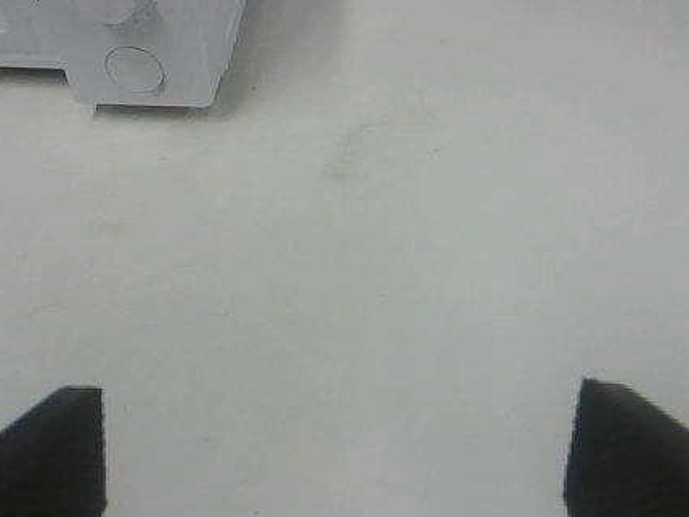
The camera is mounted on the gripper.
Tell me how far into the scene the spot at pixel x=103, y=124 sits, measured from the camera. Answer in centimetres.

About 54.3 centimetres.

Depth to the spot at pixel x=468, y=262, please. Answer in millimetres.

About 463 millimetres.

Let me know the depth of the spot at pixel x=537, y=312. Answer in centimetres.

About 44.0 centimetres.

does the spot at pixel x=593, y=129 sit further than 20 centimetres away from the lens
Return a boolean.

True

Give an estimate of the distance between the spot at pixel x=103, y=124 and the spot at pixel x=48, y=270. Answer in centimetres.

About 12.7 centimetres.

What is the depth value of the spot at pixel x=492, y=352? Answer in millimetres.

About 424 millimetres.

